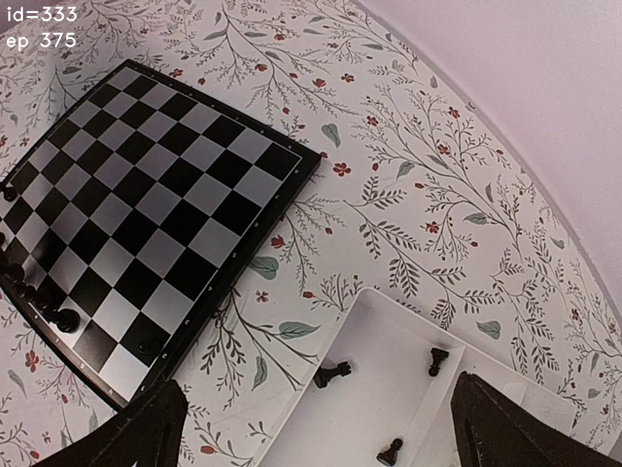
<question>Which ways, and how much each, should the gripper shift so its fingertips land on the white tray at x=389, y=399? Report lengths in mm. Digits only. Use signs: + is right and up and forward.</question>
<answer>+62, -141, +99</answer>
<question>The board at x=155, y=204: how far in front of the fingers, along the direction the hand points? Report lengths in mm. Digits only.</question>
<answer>187</answer>
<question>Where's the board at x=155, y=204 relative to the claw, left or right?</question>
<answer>left</answer>
